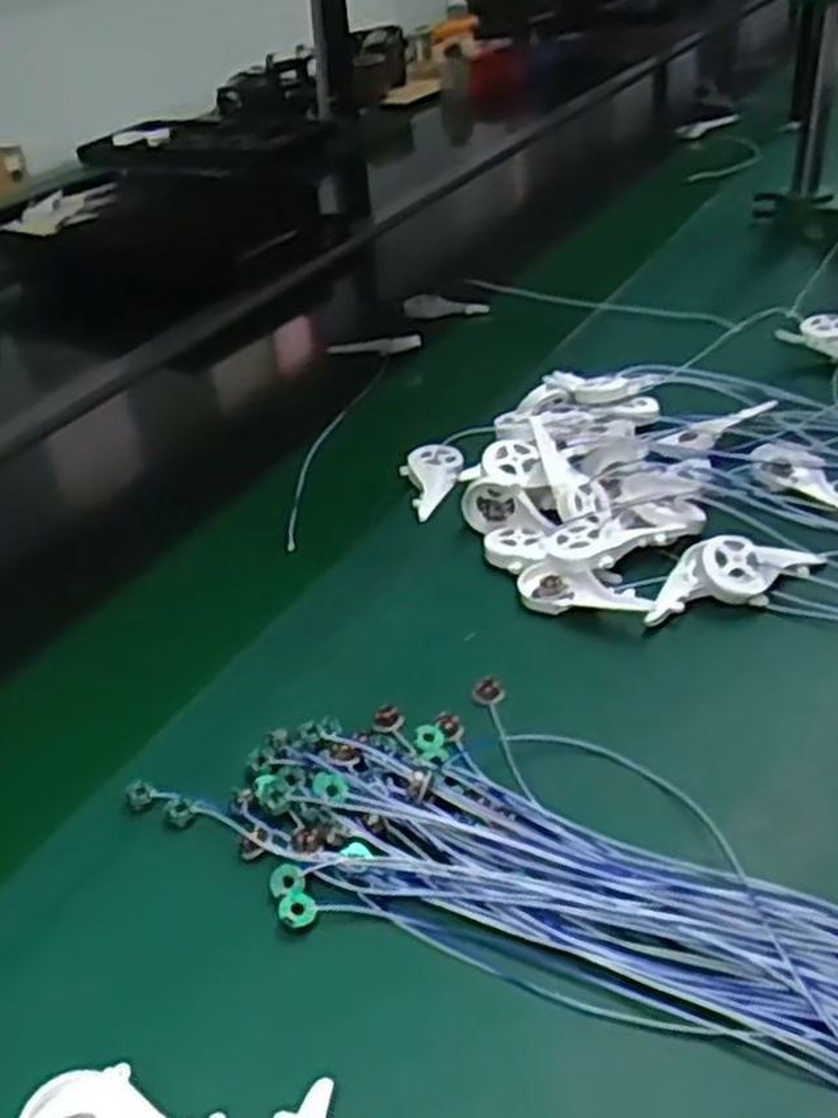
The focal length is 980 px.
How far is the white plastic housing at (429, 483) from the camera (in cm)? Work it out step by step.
Edges: (427, 444), (427, 521)
Actual size ≈ 6.1 cm
Size in pixels = 521 - 444 = 77 px
Depth = focal length * actual size / size in pixels = 980 * 6.1 / 77 = 77.6 cm
